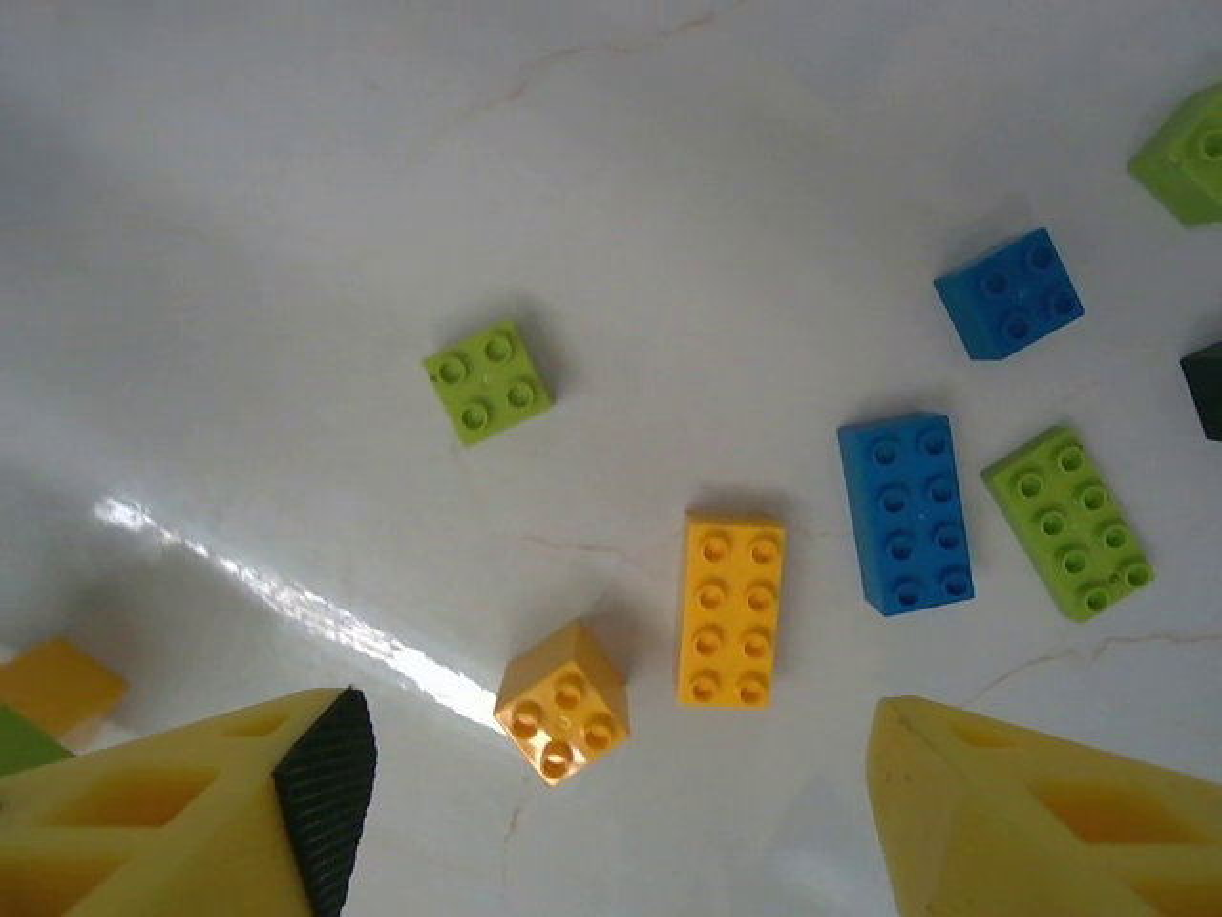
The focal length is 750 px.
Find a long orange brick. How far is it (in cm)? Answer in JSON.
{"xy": [732, 610], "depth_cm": 25.0}
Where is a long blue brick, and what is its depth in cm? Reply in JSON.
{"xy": [904, 509], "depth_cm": 24.2}
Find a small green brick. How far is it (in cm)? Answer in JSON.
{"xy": [489, 379], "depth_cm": 23.9}
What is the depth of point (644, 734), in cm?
27.6
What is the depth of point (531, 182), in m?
0.250
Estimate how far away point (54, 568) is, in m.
0.265
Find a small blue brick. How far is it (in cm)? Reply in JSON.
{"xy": [1007, 293], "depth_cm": 23.5}
